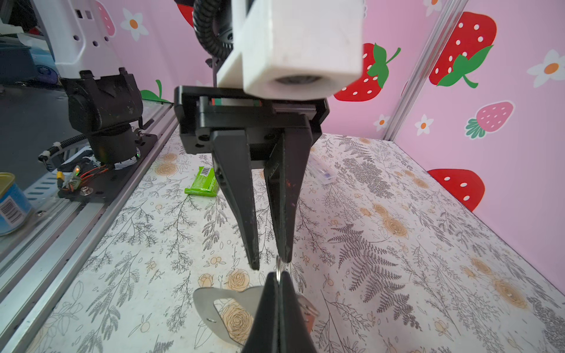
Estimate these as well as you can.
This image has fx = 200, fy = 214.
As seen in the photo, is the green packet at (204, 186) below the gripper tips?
no
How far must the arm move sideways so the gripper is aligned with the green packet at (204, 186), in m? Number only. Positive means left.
0.128
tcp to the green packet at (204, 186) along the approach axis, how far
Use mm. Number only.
243
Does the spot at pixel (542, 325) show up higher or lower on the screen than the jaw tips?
lower
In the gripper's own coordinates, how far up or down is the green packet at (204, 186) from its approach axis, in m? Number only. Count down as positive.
0.094
